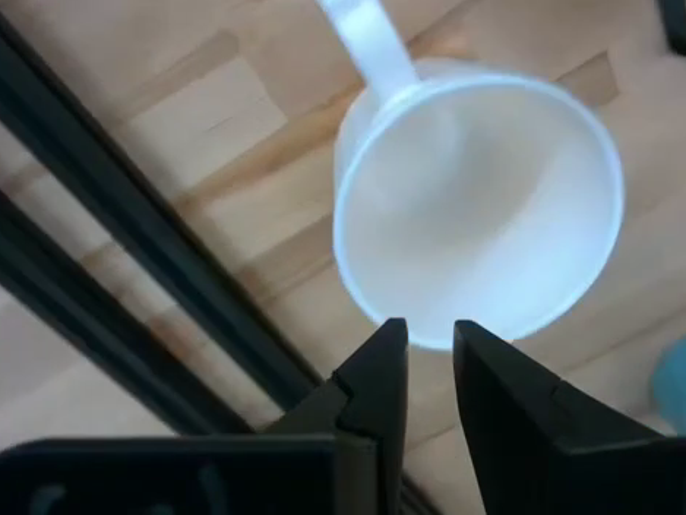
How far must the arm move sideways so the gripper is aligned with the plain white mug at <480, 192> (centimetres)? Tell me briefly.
3.1 cm to the right or so.
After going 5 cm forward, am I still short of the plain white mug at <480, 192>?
Yes.
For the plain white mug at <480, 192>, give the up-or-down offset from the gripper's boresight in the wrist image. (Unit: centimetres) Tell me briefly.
It's 0.9 cm up.
